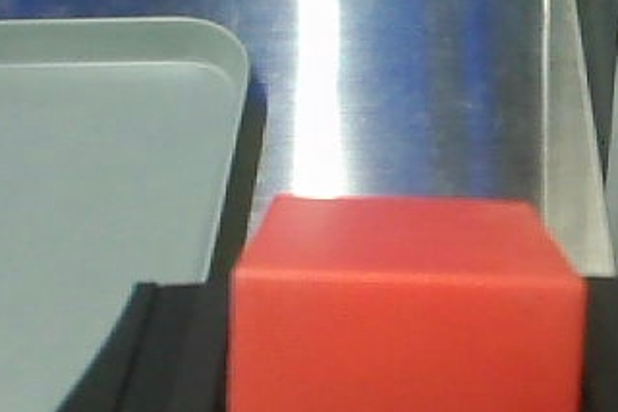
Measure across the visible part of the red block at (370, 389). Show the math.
True size ≈ 3.2 cm
Edges: (228, 389), (578, 389)
Size in the image = 578 − 228 = 350 px
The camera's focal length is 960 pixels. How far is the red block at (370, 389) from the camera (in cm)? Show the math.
Distance from the camera = focal length × true size ÷ size in the image = 960 × 3.2 ÷ 350 = 8.8 cm
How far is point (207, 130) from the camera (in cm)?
36.4
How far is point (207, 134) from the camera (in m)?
0.363
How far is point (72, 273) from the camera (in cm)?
32.5
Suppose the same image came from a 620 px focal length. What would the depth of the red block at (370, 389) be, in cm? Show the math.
Distance from the camera = focal length × true size ÷ size in the image = 620 × 3.2 ÷ 350 = 5.7 cm
